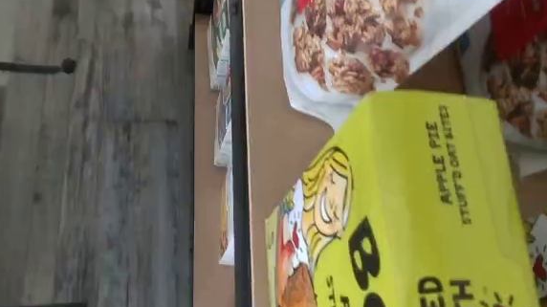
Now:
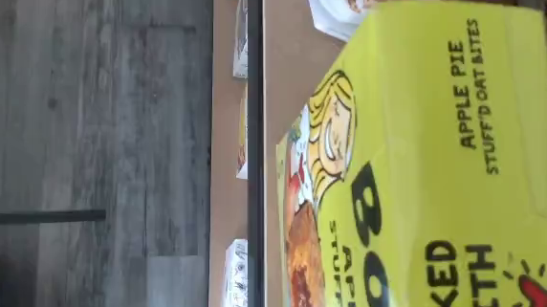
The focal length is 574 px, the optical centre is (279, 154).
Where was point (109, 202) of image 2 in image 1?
[91, 294]
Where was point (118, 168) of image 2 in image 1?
[100, 259]
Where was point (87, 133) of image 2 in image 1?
[70, 225]
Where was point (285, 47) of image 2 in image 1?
[266, 124]
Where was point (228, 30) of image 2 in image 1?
[208, 122]
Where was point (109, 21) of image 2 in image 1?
[94, 118]
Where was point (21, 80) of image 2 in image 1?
[7, 176]
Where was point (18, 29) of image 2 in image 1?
[6, 127]
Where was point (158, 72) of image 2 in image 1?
[141, 164]
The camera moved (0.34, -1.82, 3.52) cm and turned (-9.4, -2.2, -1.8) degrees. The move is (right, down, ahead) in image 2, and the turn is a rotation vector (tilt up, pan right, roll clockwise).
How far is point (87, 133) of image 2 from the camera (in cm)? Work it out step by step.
Match in image 1: (70, 225)
Lens distortion: small
Without the rotation = (70, 225) rotated by (9.4, 2.2, 1.8) degrees = (95, 124)
Shift in y = 124 − 133 = -9 px, too small to triangulate
Depth by eye ≈ 100.9 cm
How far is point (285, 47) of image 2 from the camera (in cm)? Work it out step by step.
Match in image 1: (266, 124)
Lens distortion: small
Without the rotation = (266, 124) rotated by (9.4, 2.2, 1.8) degrees = (291, 28)
Shift in y = 28 − 47 = -19 px
Pixels from centre = 28 − 154 = -126 px
Depth = (focal length × move down − pixels from centre × move ahead) / shift = (574 × (-1.82) − (-126) × 3.52) / (-19) = (-1044.68 − (-443.52)) / (-19) = -601.16 / (-19) = 31.6 cm
